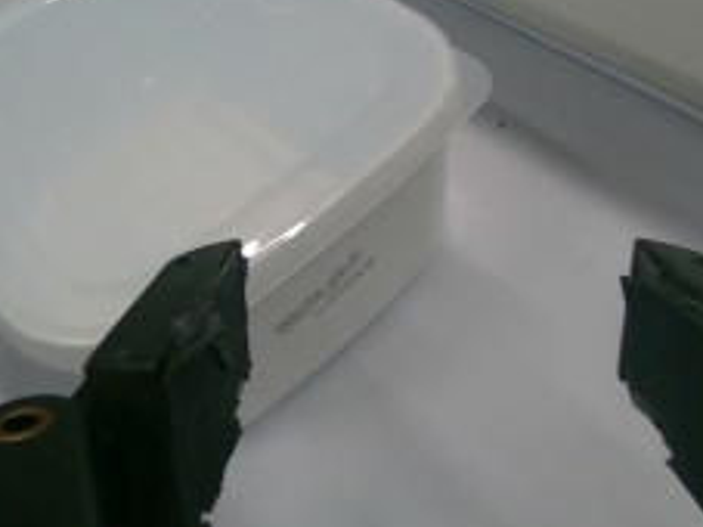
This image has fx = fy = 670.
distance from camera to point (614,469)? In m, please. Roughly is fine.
0.16

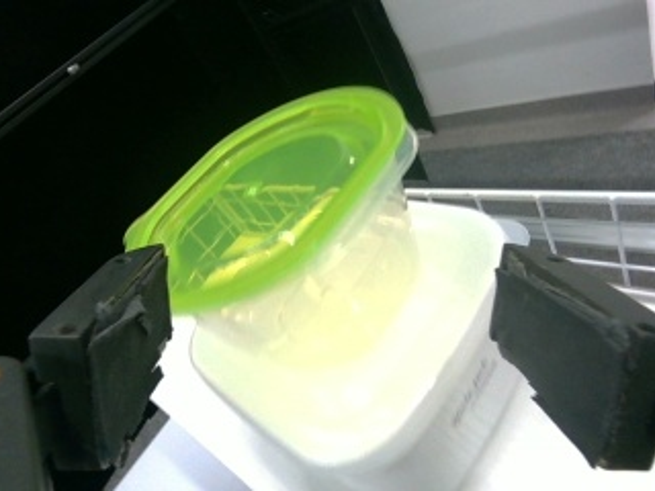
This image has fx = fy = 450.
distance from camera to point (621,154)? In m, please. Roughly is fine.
1.42

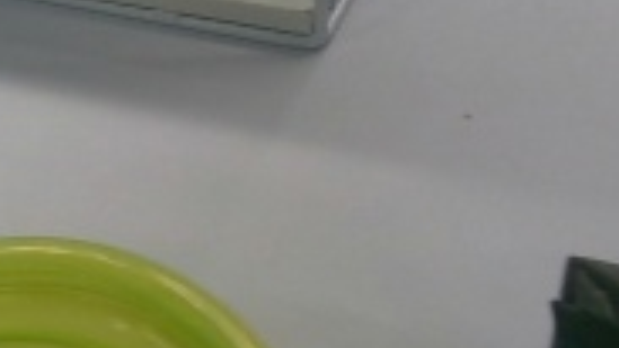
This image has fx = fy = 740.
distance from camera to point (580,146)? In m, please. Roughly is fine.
0.23

